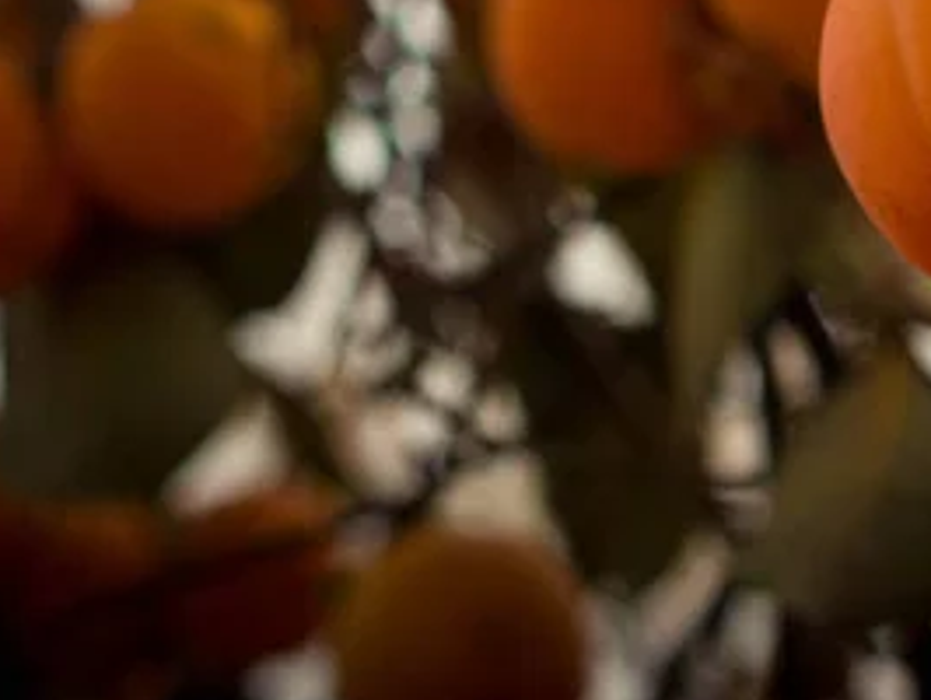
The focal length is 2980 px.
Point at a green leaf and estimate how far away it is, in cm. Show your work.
Pixel: (869, 505)
Edge pixels: (841, 628), (904, 351)
Apparent span = √((904 - 841)² + (628 - 351)²) = 284 px
Physical span ≈ 5.7 cm
Distance from the camera = focal length × physical span / apparent span = 2980 × 5.7 / 284 = 59.8 cm
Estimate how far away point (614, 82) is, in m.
0.647
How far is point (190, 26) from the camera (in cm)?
81.9
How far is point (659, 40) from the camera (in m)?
0.646
